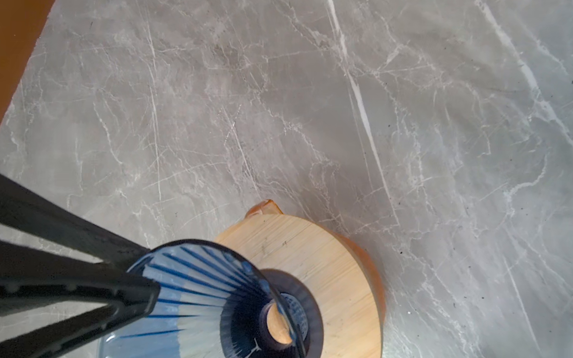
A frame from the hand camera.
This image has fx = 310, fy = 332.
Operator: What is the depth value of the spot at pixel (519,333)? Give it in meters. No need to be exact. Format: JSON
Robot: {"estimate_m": 0.20}
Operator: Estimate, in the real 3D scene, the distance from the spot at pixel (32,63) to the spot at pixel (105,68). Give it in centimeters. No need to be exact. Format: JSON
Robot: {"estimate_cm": 12}
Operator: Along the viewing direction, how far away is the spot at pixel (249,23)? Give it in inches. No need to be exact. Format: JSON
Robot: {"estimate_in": 13}
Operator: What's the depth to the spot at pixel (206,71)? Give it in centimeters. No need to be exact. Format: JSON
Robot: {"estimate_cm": 34}
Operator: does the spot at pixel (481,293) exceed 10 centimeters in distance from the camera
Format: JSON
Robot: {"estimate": true}
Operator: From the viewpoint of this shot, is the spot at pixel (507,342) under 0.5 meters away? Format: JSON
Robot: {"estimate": true}
